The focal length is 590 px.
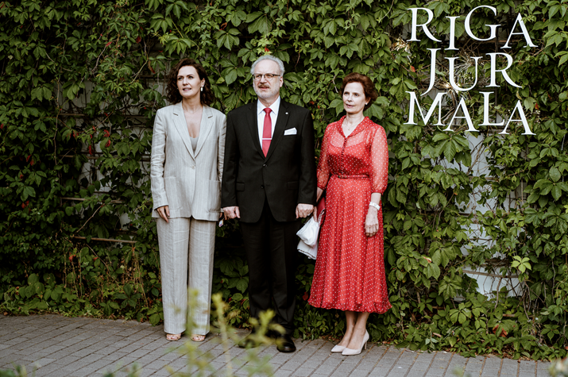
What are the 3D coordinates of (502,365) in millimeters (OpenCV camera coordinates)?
(1528, 1239, 4117)

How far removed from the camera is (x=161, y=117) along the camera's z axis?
15.2ft

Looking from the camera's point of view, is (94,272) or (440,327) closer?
(440,327)

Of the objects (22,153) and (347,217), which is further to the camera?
(22,153)

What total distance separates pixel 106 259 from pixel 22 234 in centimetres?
81

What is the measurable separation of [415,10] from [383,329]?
8.07ft

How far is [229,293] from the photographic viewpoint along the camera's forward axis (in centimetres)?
511

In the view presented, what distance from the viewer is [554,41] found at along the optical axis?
13.5ft

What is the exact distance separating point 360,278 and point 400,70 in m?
1.64

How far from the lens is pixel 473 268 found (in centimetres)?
464

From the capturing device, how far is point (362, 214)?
13.9 feet

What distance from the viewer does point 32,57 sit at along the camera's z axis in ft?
18.1

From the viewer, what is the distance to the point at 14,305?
5.30 m

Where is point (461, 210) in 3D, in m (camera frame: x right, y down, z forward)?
(1.41, 0.18, 4.69)

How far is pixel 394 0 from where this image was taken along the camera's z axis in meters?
4.52

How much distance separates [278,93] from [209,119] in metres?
0.59

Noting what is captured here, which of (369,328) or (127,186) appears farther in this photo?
(127,186)

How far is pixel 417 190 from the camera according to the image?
4607mm

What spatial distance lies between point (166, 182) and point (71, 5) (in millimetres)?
2052

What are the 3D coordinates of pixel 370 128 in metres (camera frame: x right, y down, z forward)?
(0.62, -0.43, 4.24)

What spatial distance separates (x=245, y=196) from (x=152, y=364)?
1.37 metres
